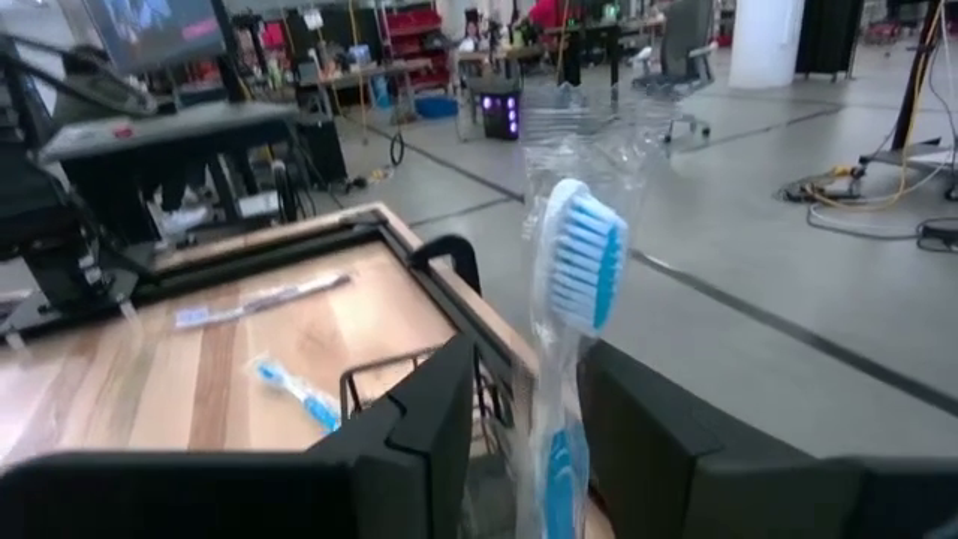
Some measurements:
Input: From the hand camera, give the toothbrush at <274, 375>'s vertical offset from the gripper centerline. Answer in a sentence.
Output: Seen from the wrist camera, the toothbrush at <274, 375> sits off the gripper axis vertically, at 6.6 in down.
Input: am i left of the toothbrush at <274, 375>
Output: no
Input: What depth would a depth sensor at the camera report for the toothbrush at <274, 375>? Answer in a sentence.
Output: The picture puts the toothbrush at <274, 375> at a depth of 15.9 in.
